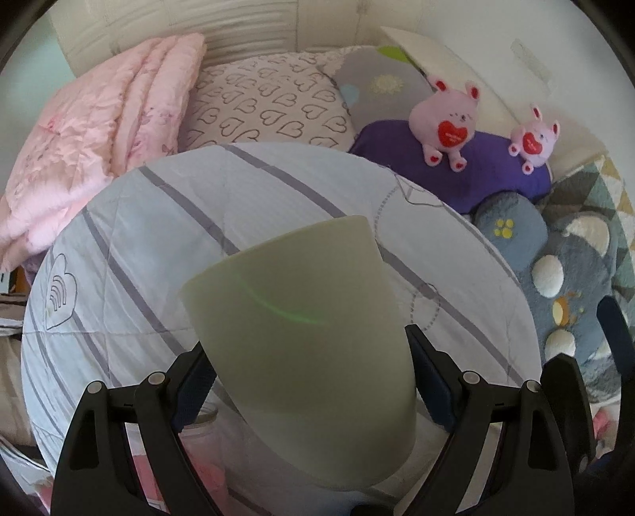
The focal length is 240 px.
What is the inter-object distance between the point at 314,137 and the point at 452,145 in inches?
19.42

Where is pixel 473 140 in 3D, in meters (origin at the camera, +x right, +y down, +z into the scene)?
(0.331, -0.247, 0.376)

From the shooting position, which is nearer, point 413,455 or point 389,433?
point 389,433

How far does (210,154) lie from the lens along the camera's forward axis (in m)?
0.17

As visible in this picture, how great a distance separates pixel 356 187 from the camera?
0.537 ft

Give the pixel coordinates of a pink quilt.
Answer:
(99,131)

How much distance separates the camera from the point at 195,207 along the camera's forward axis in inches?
5.95

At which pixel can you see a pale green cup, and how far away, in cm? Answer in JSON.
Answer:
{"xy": [306, 349], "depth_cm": 6.6}

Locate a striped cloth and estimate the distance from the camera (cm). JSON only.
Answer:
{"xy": [131, 254], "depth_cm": 13.8}

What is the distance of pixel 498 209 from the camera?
1.416ft

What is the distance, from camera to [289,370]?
0.07m

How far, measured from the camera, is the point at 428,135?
1.092ft

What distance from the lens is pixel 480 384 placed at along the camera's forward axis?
6.1 centimetres

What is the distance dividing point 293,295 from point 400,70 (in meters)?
0.98

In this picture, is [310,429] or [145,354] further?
[145,354]

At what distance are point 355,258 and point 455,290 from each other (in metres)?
0.11

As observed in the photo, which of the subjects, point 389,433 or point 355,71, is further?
point 355,71

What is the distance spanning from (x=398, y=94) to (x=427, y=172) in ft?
1.57

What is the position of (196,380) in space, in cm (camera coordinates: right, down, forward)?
(-4.3, 4.5, 7.7)

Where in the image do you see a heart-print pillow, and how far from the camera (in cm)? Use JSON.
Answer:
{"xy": [270, 107], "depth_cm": 75.4}

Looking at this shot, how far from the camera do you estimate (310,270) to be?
0.07 metres
